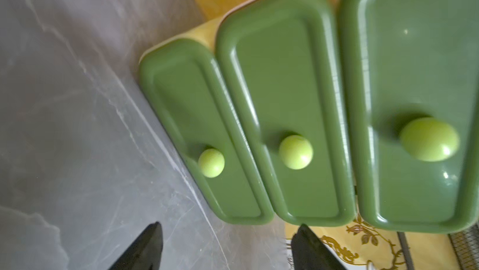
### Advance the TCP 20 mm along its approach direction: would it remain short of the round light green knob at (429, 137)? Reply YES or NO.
YES

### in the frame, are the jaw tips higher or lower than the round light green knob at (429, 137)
The jaw tips are lower in the frame.

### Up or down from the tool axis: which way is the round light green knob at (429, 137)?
Go up.

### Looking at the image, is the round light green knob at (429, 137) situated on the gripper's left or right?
Right for the round light green knob at (429, 137).

